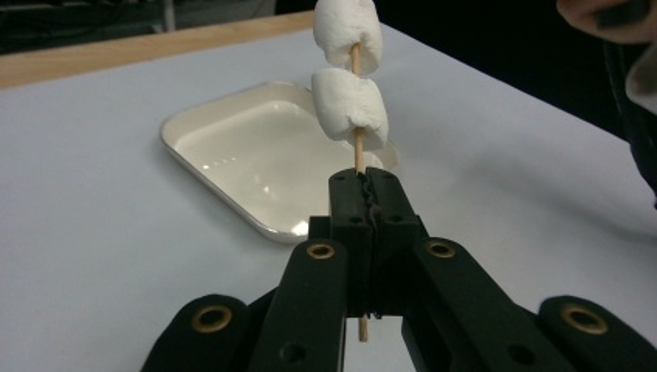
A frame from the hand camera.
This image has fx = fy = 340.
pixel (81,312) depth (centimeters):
16.8
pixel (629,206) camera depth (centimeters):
33.8
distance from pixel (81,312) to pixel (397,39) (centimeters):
54.0
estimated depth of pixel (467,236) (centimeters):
26.1
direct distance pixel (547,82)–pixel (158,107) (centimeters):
68.6
